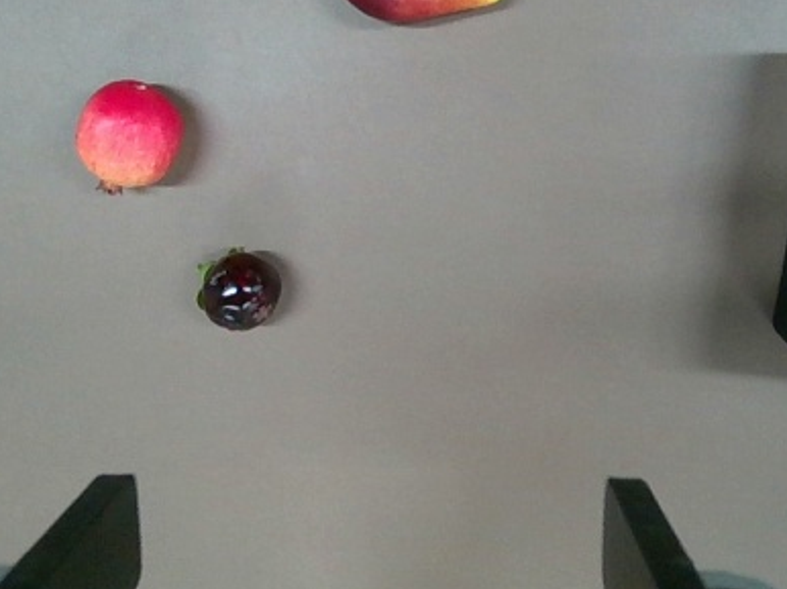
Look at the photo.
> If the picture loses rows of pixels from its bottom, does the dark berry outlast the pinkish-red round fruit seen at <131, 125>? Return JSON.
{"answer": "no"}
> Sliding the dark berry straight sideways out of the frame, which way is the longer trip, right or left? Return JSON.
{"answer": "right"}
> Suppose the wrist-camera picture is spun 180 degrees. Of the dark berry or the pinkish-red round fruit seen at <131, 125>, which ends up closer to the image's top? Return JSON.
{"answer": "the dark berry"}
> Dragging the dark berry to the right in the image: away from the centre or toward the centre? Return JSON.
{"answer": "toward the centre"}
